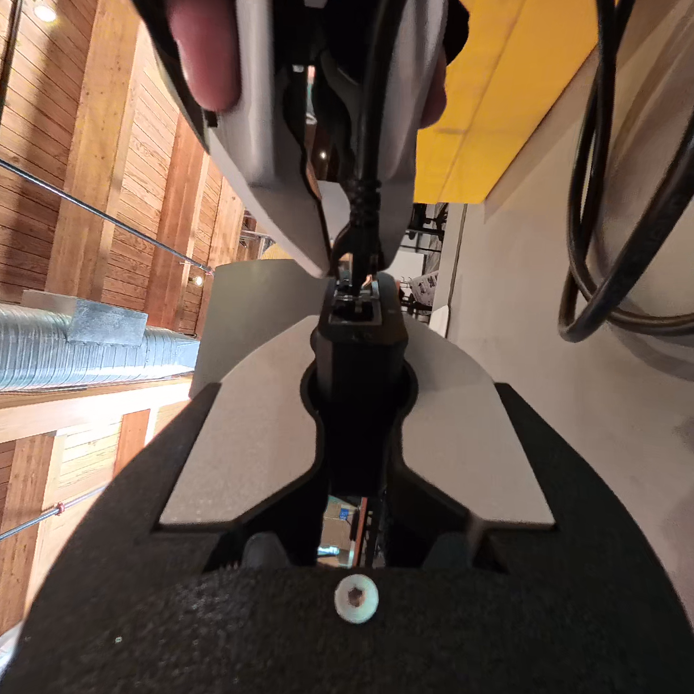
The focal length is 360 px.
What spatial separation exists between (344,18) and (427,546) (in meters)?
0.153

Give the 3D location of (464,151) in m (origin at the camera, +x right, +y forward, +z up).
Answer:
(0.101, 0.304, 0.167)

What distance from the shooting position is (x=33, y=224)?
2861 millimetres

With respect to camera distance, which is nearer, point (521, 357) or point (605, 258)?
point (605, 258)

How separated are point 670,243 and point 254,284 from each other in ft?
1.906

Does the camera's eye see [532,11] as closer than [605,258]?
No

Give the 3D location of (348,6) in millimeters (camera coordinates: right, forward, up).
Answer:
(1, 113, 106)

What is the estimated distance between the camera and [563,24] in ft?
0.605

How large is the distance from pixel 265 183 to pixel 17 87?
375.1 cm

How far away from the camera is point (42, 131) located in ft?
9.220

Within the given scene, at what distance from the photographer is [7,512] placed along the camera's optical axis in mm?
2996

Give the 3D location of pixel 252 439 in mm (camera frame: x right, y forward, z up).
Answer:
(-20, 79, -20)

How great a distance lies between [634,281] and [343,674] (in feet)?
0.372

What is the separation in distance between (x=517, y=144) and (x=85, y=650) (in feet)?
1.183

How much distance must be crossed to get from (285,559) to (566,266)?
20.0 cm

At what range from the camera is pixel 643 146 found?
0.468ft

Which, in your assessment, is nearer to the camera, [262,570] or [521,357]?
[262,570]

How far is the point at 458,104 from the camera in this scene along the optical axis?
0.819 feet

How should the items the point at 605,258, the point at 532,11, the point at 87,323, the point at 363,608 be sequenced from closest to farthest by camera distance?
the point at 363,608
the point at 605,258
the point at 532,11
the point at 87,323

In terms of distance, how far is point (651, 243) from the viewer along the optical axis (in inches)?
3.41

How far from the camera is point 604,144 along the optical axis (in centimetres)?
15.9

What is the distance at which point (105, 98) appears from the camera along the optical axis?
9.963 feet

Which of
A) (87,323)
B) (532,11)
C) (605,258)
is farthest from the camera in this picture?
(87,323)
